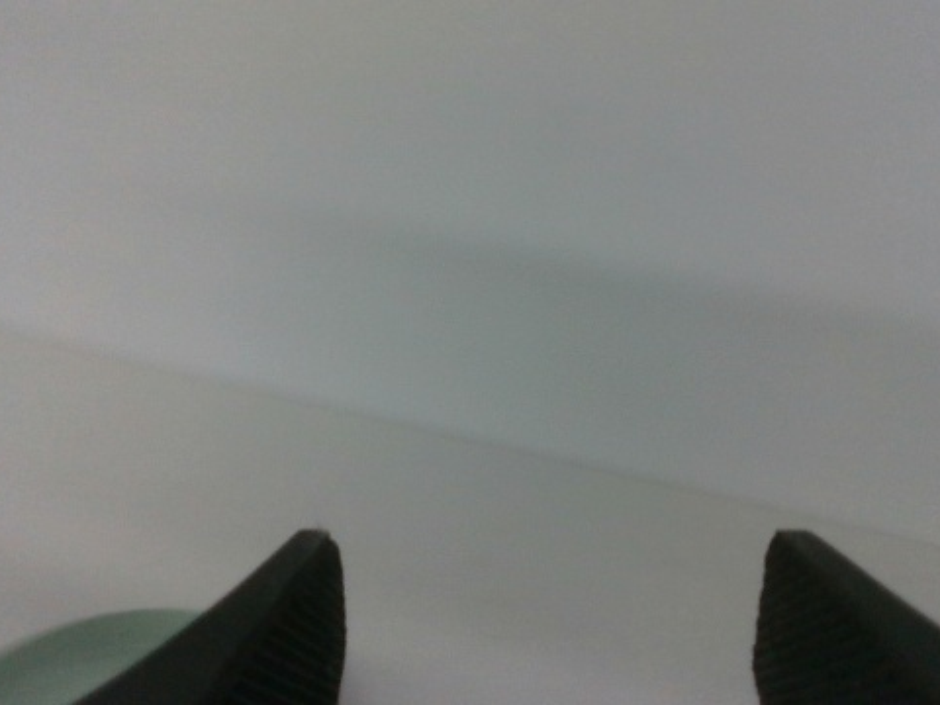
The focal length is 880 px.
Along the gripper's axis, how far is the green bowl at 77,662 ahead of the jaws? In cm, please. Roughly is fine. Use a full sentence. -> Projected onto the approach axis, the distance from the fingertips to the green bowl at 77,662 comes to 28 centimetres.
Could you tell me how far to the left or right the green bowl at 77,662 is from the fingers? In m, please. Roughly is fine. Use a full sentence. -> The horizontal offset in the image from the tool tip to the green bowl at 77,662 is 0.23 metres to the left.
